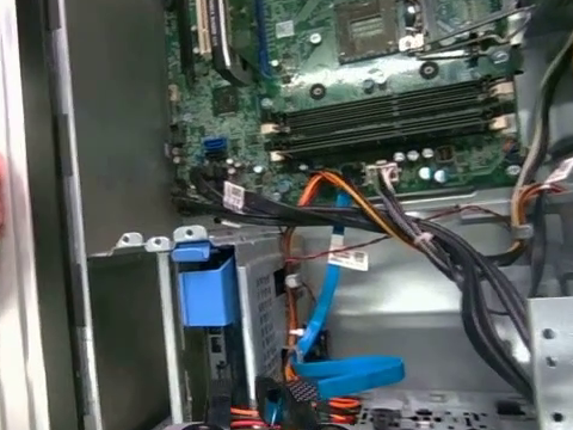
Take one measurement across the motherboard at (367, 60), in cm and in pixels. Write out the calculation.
True size ≈ 25.3 cm
Edge pixels: (169, 66), (519, 57)
Size in pixels = √((519 - 169)² + (66 - 57)²) = 350 px
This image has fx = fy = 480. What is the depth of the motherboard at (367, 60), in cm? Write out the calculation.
Distance from the camera = focal length × true size / size in pixels = 480 × 25.3 / 350 = 34.7 cm
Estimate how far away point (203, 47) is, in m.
0.364
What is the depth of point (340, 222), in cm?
28.9
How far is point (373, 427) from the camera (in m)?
0.305
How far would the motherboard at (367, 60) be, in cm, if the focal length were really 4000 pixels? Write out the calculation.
Distance from the camera = focal length × true size / size in pixels = 4000 × 25.3 / 350 = 289.1 cm
